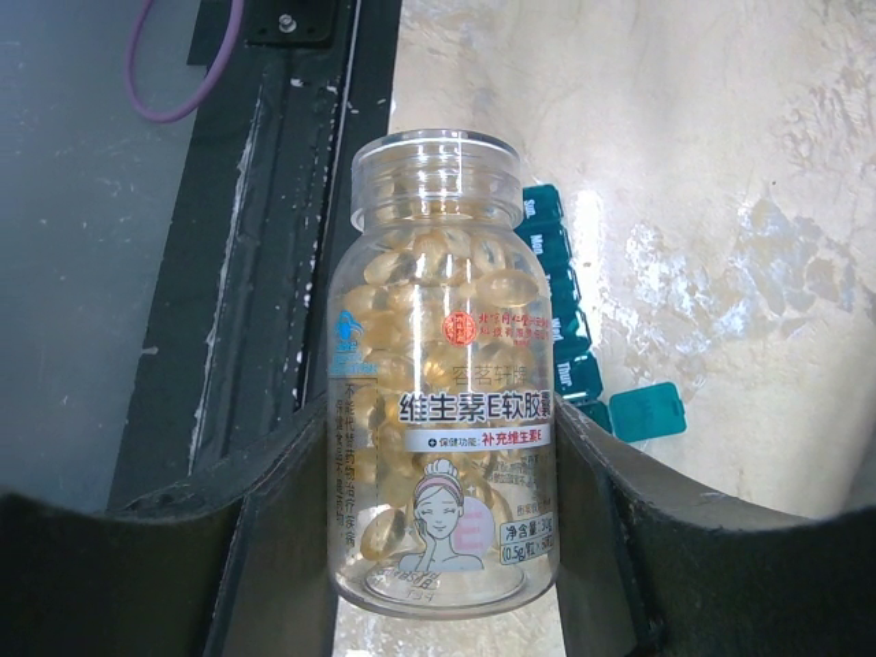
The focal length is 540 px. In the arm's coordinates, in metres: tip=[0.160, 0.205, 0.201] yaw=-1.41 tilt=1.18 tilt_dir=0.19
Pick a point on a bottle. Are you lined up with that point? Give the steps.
Bottle: pixel (442, 468)
Where the gripper would land, going straight down: (443, 401)
Offset right in the picture ≈ 0.004 m
Offset up in the picture ≈ -0.021 m
Picture right, in the arm's axes = (cos(yaw), sin(yaw)) = (cos(-1.41), sin(-1.41)) = (0.160, -0.987)
Picture up, in the arm's axes = (-sin(yaw), cos(yaw)) = (0.987, 0.160)
Move = offset right * picture right + offset up * picture up = 0.004 * (0.160, -0.987) + (-0.021) * (0.987, 0.160) = (-0.020, -0.007) m
Goal = tip + move = (0.160, 0.205) + (-0.020, -0.007) = (0.140, 0.198) m
Length of the move = sqrt((-0.020)^2 + (-0.007)^2) = 0.021 m
Lined up (within 0.02 m)? 0.021 >= 0.02, so no
